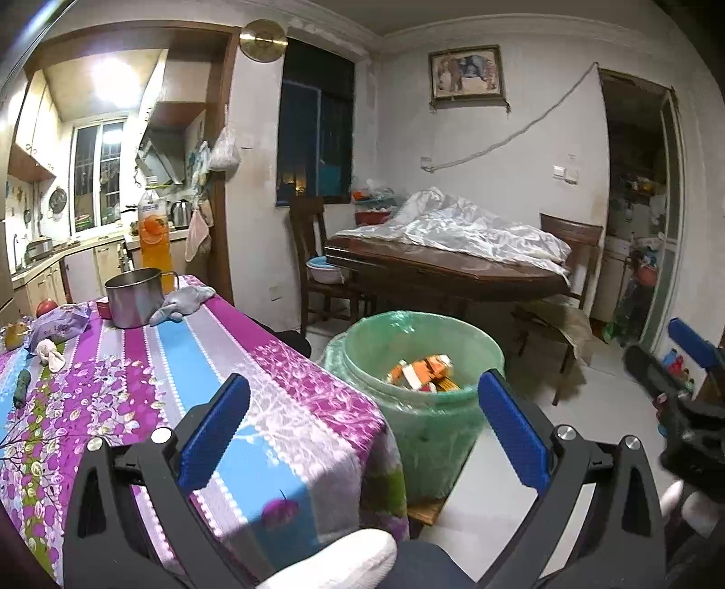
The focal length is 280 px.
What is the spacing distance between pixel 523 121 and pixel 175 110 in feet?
7.658

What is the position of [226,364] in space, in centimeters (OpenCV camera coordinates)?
(-18.4, 8.4, 33.1)

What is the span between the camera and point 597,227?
1166 millimetres

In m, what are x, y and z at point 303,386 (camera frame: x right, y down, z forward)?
(-0.072, 0.099, 0.308)

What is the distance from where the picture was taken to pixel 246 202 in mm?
1449

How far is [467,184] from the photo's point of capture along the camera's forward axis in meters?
1.765

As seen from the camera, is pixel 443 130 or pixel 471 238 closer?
pixel 471 238

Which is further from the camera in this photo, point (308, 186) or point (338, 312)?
point (338, 312)

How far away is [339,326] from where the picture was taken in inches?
81.10

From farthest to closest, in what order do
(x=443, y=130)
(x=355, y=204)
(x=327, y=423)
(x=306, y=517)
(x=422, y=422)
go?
1. (x=355, y=204)
2. (x=443, y=130)
3. (x=422, y=422)
4. (x=327, y=423)
5. (x=306, y=517)

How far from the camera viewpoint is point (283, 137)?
1.558 meters

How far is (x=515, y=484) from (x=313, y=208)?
1921 mm

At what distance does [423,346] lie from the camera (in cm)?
50.9

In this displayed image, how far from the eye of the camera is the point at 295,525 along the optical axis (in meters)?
0.186

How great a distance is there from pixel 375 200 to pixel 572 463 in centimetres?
211.2

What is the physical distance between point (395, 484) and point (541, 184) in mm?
1870

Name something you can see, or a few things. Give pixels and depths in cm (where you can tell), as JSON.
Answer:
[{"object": "crumpled white scrap", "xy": [49, 356]}, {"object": "grey cloth", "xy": [183, 303], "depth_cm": 45.0}, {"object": "orange drink bottle", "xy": [153, 236], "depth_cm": 49.4}, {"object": "steel pot", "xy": [134, 297], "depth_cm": 37.7}, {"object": "purple striped tablecloth", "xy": [135, 385], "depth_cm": 24.7}, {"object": "purple wrapper", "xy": [61, 326]}]

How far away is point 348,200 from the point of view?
7.223 ft
